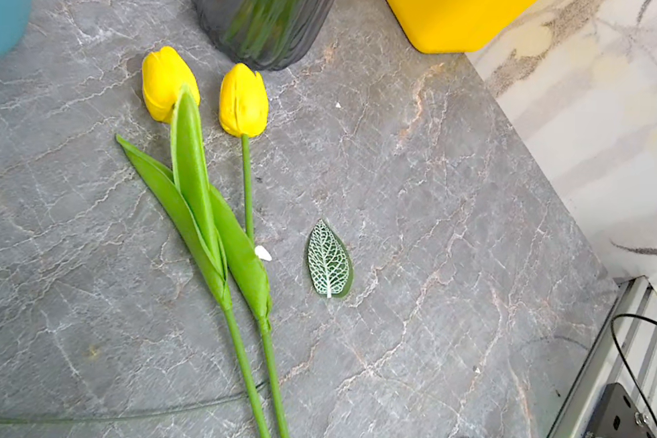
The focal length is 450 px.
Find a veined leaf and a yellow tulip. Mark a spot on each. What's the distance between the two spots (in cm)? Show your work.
Veined leaf: at (329, 265), depth ≈ 31.0 cm
Yellow tulip: at (164, 69), depth ≈ 26.9 cm
Gap across the image ≈ 15.2 cm
Depth gap = 31.0 − 26.9 = 4.1 cm
Straight-line distance = √(gap across the image² + depth gap²) = √(15.2² + 4.1²) = 15.7 cm
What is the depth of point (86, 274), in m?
0.226
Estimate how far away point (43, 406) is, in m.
0.194
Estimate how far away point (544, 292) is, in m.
0.446
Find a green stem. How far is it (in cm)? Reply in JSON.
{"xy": [240, 351], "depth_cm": 24.3}
